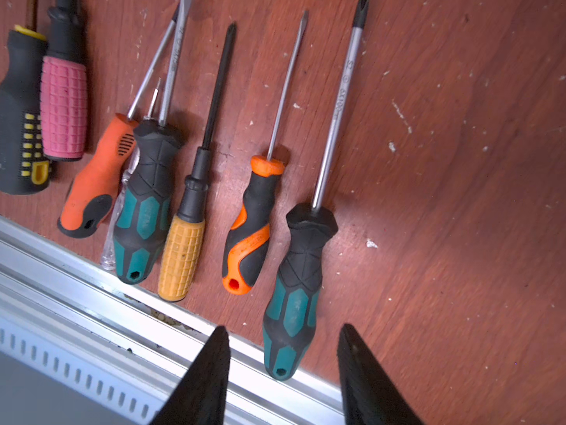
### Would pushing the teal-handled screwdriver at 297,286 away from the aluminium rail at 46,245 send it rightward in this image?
yes

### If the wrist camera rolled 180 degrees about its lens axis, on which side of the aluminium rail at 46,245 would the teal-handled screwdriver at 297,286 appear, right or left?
left

